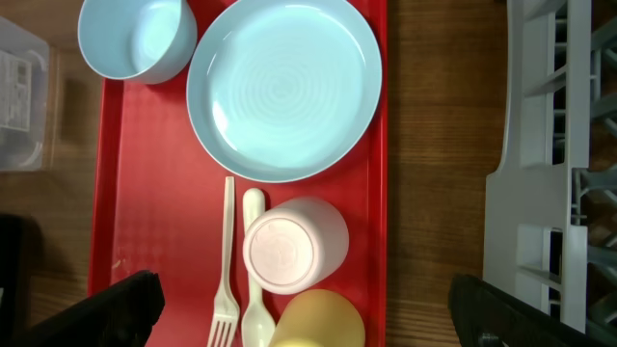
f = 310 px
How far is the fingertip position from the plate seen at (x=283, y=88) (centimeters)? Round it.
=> 24 cm
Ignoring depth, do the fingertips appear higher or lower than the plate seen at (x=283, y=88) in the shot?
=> lower
